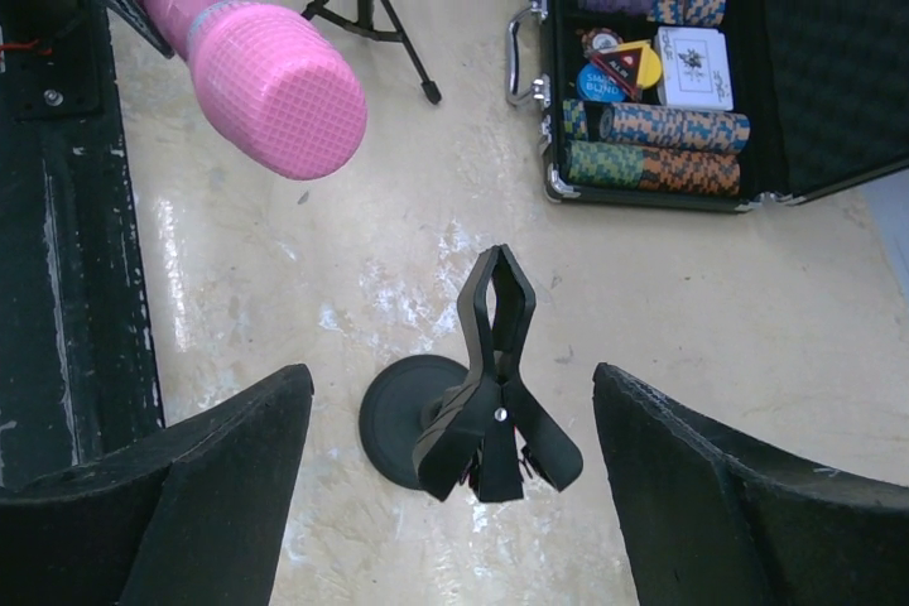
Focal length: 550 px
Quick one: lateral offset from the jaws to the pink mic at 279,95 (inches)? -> left: 1.7 inches
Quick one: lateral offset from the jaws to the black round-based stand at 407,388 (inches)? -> left: 1.5 inches
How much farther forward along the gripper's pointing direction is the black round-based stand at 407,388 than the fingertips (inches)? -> 7.1 inches
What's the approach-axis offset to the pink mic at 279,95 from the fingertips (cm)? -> 5.7 centimeters
